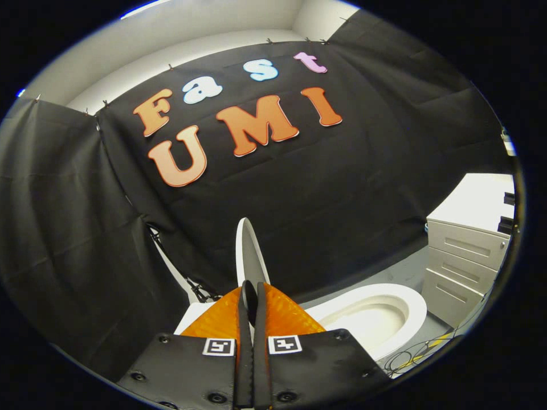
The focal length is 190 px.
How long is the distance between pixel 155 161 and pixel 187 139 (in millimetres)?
268

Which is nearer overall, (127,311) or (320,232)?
(127,311)

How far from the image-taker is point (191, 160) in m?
1.01

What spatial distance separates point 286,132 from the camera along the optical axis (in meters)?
1.02

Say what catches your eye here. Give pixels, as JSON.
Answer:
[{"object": "white toilet lid", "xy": [247, 250]}, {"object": "black cloth wall", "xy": [70, 245]}, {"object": "white drawer cabinet", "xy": [464, 265]}]

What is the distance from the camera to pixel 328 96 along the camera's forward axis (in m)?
1.00

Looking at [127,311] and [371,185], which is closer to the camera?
[127,311]

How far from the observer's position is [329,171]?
1095 millimetres

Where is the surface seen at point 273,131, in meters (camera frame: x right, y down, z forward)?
(0.008, -0.491, 1.017)

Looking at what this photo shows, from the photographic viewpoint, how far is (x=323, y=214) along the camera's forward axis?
3.777ft

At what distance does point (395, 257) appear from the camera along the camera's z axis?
4.081ft

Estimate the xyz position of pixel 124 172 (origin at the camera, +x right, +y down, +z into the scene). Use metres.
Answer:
(-0.984, -0.265, 0.942)

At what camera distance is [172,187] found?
41.36 inches

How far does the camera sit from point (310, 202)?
1.13 metres

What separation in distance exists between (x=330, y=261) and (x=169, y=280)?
1.17m

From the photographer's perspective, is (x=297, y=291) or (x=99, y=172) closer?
(x=99, y=172)

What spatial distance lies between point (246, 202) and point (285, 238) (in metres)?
0.36

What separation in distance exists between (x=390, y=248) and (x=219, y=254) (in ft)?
4.31
